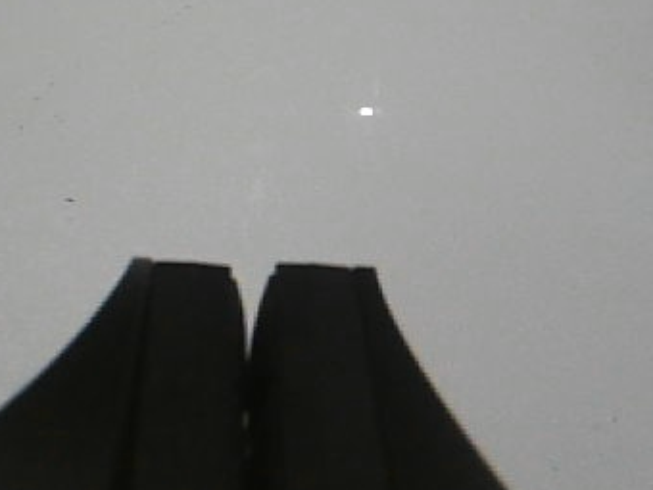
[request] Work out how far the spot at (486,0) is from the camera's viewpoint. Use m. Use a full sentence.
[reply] The distance from the camera to the spot at (486,0) is 0.476 meters.
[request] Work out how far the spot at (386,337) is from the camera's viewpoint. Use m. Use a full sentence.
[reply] The distance from the camera to the spot at (386,337) is 0.103 meters.
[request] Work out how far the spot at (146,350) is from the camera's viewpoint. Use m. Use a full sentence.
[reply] The distance from the camera to the spot at (146,350) is 0.096 meters.
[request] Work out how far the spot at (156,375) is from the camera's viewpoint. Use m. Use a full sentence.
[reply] The distance from the camera to the spot at (156,375) is 0.093 meters.
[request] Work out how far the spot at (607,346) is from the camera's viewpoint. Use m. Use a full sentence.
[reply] The distance from the camera to the spot at (607,346) is 0.312 meters.
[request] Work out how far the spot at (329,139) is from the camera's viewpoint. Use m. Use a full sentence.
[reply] The distance from the camera to the spot at (329,139) is 0.384 meters.
